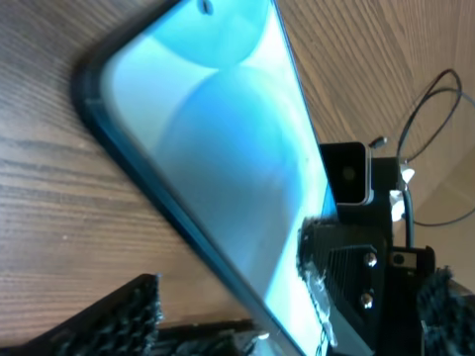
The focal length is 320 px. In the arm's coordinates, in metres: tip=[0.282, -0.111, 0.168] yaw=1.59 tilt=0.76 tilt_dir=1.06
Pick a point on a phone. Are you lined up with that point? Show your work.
Phone: pixel (188, 98)
Where the gripper would land if lowered vertically: (266, 275)
Gap right in the picture ≈ -0.004 m
Gap up in the picture ≈ 0.055 m
Picture right, in the arm's axes = (cos(yaw), sin(yaw)) = (cos(1.59), sin(1.59)) = (-0.019, 1.000)
Picture up, in the arm's axes = (-sin(yaw), cos(yaw)) = (-1.000, -0.019)
Move = gap right × picture right + gap up × picture up = -0.004 × (-0.019, 1.000) + 0.055 × (-1.000, -0.019) = (-0.055, -0.005) m
Target = tip + move = (0.282, -0.111) + (-0.055, -0.005) = (0.227, -0.116) m
Distance to move = √((-0.055)² + (-0.005)²) = 0.055 m
Lined up (within 0.02 m)? 0.055 ≥ 0.02, so no
